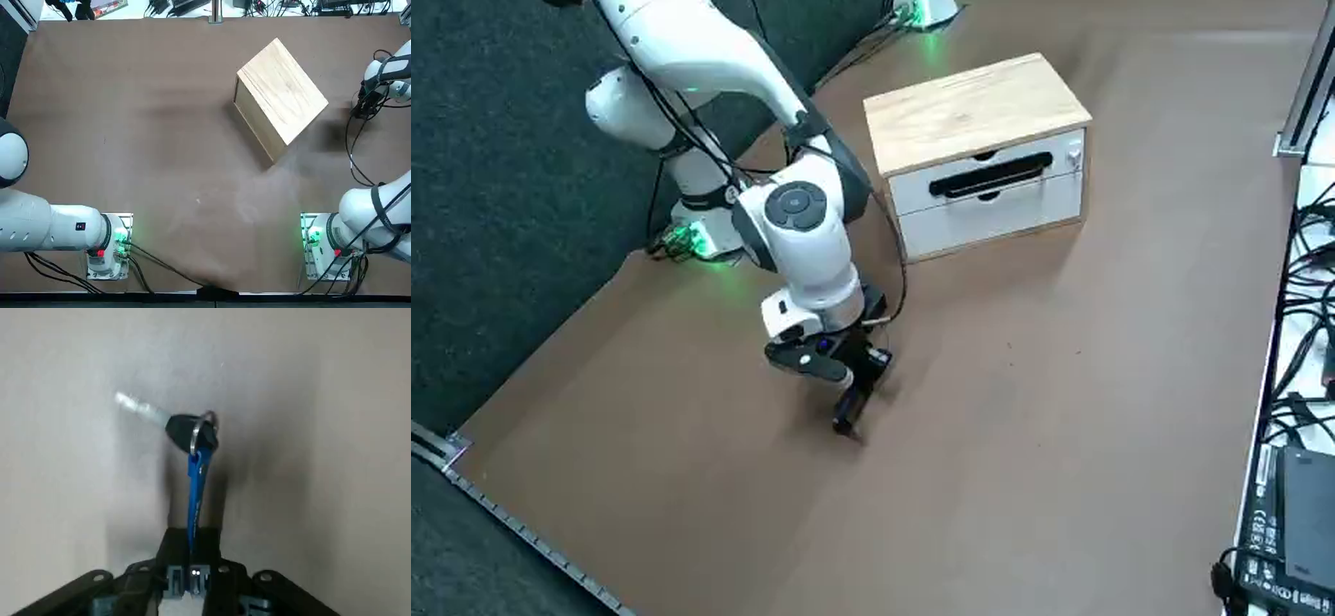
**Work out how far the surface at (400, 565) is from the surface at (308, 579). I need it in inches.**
2.8

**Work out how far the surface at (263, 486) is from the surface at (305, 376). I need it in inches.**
3.1

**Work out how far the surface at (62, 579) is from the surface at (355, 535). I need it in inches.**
8.5

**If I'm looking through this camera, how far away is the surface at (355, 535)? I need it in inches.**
7.2

